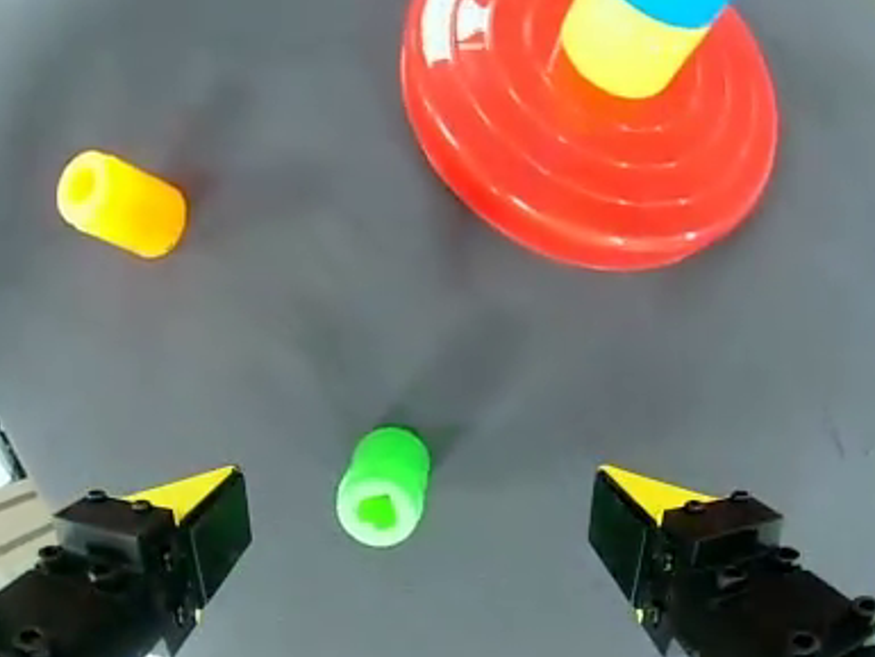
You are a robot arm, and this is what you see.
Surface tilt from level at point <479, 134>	4 deg
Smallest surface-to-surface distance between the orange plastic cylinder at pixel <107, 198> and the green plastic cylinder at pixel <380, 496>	4.2 in
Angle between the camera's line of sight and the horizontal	89 deg
